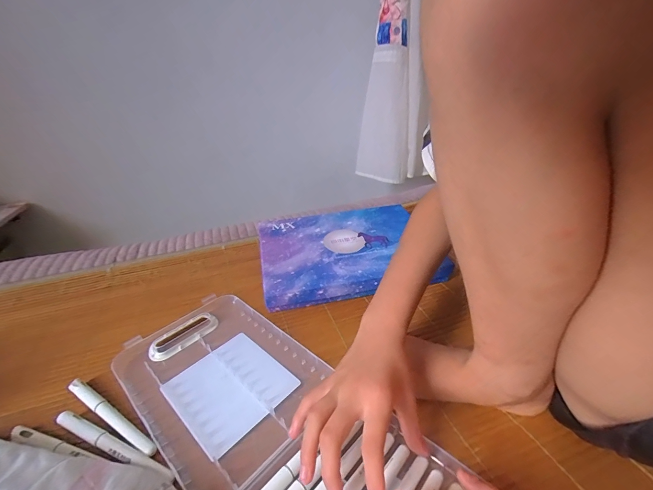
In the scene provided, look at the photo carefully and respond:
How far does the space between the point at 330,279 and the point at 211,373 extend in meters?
0.181

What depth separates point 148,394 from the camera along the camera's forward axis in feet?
1.050

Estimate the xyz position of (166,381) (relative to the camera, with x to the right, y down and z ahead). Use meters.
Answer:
(-0.171, 0.146, 0.330)

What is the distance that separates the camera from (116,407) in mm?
310

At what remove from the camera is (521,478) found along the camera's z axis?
9.81 inches

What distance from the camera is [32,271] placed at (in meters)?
0.499

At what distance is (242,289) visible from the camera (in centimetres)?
46.3

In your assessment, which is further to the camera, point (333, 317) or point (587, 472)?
point (333, 317)

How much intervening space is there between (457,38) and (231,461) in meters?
0.325

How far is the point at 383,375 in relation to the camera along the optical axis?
0.793 feet

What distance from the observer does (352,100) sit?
1045 millimetres

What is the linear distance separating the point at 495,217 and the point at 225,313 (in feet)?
1.212

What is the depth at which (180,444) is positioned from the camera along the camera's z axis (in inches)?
10.85

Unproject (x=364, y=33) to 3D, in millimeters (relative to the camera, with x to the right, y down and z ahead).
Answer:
(113, -627, 915)

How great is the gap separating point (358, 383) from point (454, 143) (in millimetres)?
189

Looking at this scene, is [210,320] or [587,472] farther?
[210,320]

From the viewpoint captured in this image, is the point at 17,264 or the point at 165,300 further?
the point at 17,264

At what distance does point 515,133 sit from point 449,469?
0.267 metres

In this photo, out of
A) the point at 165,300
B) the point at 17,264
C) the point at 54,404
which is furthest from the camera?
the point at 17,264

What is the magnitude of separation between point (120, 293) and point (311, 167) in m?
0.734

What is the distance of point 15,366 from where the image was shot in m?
0.357

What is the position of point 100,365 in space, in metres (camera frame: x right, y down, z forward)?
(-0.260, 0.139, 0.355)

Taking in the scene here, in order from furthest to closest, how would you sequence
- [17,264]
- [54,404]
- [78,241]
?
[78,241], [17,264], [54,404]
